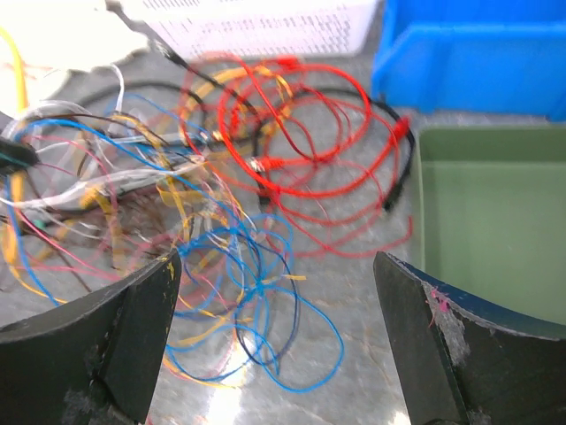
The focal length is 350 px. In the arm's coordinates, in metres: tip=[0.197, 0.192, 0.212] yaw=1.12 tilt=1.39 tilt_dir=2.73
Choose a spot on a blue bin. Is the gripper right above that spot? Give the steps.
Blue bin: pixel (464, 55)
Going straight down, the gripper lands at: (324, 340)
Offset right in the image ≈ 0.162 m
Offset up in the image ≈ 0.242 m
Image right, in the arm's axes = (cos(yaw), sin(yaw)) = (cos(1.12), sin(1.12)) = (0.436, 0.900)
Image up, in the arm's axes = (-sin(yaw), cos(yaw)) = (-0.900, 0.436)
Move = offset right * image right + offset up * image up = 0.162 * (0.436, 0.900) + 0.242 * (-0.900, 0.436) = (-0.147, 0.251) m
New position = tip + move = (0.197, 0.192) + (-0.147, 0.251) = (0.050, 0.443) m
Length of the move = sqrt((-0.147)^2 + 0.251^2) = 0.291 m
Lined up (within 0.02 m)? 0.291 >= 0.02, so no
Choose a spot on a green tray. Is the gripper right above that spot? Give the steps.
Green tray: pixel (490, 220)
Going straight down, the gripper lands at: (324, 340)
Offset right in the image ≈ 0.170 m
Offset up in the image ≈ 0.105 m
Image right, in the arm's axes = (cos(yaw), sin(yaw)) = (cos(1.12), sin(1.12)) = (0.436, 0.900)
Image up, in the arm's axes = (-sin(yaw), cos(yaw)) = (-0.900, 0.436)
Move = offset right * image right + offset up * image up = 0.170 * (0.436, 0.900) + 0.105 * (-0.900, 0.436) = (-0.020, 0.199) m
New position = tip + move = (0.197, 0.192) + (-0.020, 0.199) = (0.177, 0.391) m
Length of the move = sqrt((-0.020)^2 + 0.199^2) = 0.200 m
Lined up (within 0.02 m)? 0.200 >= 0.02, so no
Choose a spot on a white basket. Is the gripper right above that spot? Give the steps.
White basket: pixel (246, 28)
Going straight down, the gripper lands at: (324, 340)
Offset right in the image ≈ -0.067 m
Offset up in the image ≈ 0.371 m
Image right, in the arm's axes = (cos(yaw), sin(yaw)) = (cos(1.12), sin(1.12)) = (0.436, 0.900)
Image up, in the arm's axes = (-sin(yaw), cos(yaw)) = (-0.900, 0.436)
Move = offset right * image right + offset up * image up = -0.067 * (0.436, 0.900) + 0.371 * (-0.900, 0.436) = (-0.363, 0.101) m
New position = tip + move = (0.197, 0.192) + (-0.363, 0.101) = (-0.166, 0.293) m
Length of the move = sqrt((-0.363)^2 + 0.101^2) = 0.377 m
Lined up (within 0.02 m)? 0.377 >= 0.02, so no
